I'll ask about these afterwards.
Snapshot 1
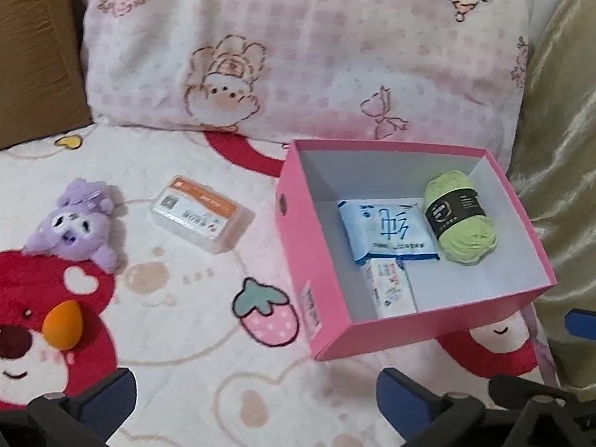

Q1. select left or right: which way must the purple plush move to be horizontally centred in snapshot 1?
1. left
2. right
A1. 2

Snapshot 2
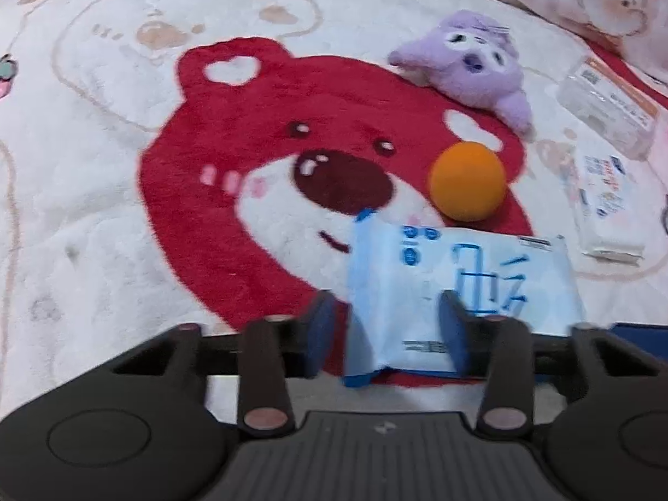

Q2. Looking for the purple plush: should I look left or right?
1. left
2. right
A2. 2

